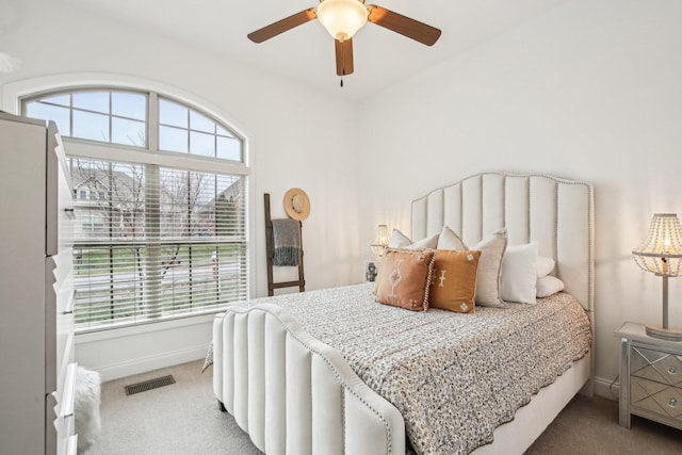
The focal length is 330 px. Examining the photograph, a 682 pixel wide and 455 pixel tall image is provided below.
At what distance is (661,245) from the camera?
198cm

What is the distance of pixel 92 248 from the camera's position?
2688 mm

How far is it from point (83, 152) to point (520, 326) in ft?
10.9

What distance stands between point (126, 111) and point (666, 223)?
4.05m

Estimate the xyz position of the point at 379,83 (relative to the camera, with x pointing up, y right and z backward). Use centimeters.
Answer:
(171, 46, -396)

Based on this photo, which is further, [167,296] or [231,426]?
[167,296]

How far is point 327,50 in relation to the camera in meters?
3.23

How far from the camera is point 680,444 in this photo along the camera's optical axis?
187cm

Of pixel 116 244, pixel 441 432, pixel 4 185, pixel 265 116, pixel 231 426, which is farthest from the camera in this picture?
pixel 265 116

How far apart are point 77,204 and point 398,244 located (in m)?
2.58

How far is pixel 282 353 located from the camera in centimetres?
148

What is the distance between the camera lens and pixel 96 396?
1.62m

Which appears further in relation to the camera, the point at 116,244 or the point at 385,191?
the point at 385,191

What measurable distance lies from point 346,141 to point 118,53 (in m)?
2.57

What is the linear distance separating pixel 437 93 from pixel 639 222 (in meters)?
2.14

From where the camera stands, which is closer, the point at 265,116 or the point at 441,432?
the point at 441,432

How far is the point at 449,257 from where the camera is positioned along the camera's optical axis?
2123 mm

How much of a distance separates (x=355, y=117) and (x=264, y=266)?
7.79 feet

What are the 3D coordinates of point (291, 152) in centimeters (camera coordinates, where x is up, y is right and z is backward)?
(87, -58, -388)

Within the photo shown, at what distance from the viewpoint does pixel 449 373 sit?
1273 millimetres

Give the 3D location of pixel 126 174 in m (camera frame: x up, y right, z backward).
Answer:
(0.46, -1.86, -2.88)

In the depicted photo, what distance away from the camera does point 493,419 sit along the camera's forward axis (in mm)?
1338

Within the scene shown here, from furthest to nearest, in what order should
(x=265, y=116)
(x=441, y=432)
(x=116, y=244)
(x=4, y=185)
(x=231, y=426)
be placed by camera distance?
(x=265, y=116), (x=116, y=244), (x=231, y=426), (x=441, y=432), (x=4, y=185)
